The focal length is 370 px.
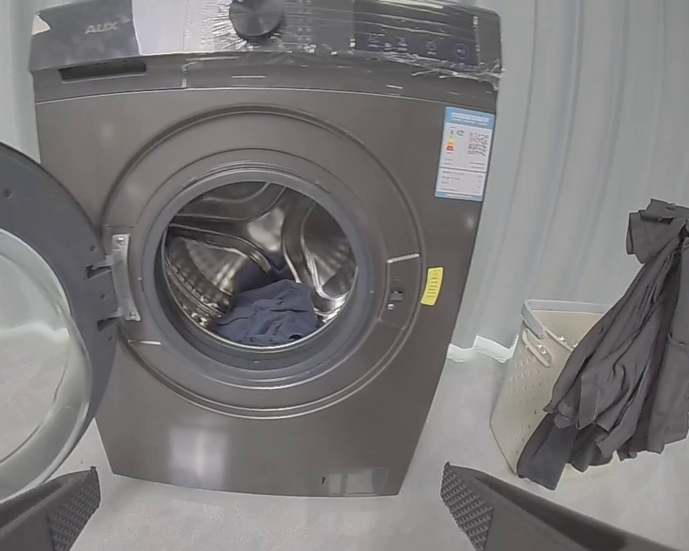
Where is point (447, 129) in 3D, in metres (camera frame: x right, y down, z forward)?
(0.128, -0.175, 0.435)

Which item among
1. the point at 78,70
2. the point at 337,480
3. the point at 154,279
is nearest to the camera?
the point at 78,70

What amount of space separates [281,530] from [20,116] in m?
1.247

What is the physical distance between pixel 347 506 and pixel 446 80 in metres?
0.742

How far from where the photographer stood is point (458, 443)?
879 millimetres

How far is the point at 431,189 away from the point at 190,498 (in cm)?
69.6

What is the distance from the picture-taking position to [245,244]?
76.1cm

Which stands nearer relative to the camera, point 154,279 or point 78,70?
point 78,70

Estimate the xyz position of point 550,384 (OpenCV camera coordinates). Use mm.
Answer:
(423, 212, 703)

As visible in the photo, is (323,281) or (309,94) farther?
(323,281)

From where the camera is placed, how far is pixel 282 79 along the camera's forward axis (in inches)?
15.16

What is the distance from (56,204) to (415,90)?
1.402 ft

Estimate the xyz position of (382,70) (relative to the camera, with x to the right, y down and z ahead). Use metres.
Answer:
(0.050, -0.232, 0.395)

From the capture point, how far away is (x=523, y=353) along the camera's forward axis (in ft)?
2.665

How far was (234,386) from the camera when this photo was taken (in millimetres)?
536

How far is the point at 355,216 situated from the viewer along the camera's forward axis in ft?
1.547

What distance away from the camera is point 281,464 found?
61.1 centimetres

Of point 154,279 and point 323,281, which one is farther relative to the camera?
point 323,281

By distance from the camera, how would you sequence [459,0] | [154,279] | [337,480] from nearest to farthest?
[154,279] → [337,480] → [459,0]

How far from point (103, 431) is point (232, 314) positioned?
0.346 metres

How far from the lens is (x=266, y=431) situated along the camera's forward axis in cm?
57.6

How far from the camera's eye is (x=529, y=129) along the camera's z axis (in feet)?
3.536

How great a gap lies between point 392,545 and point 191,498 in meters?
0.399
